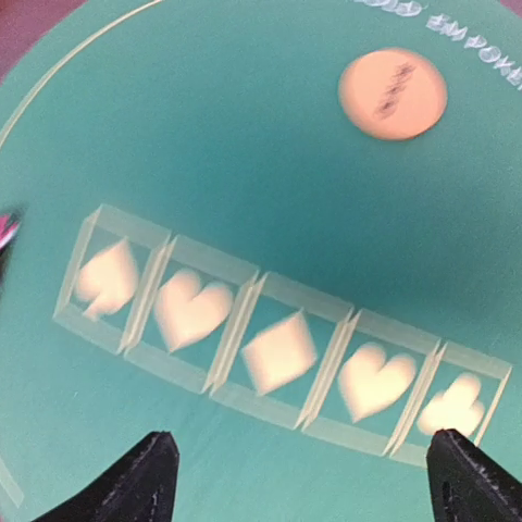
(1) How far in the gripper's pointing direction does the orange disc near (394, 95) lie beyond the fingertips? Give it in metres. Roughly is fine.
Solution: 0.12 metres
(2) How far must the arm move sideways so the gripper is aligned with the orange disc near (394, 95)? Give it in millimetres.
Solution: right: 46 millimetres
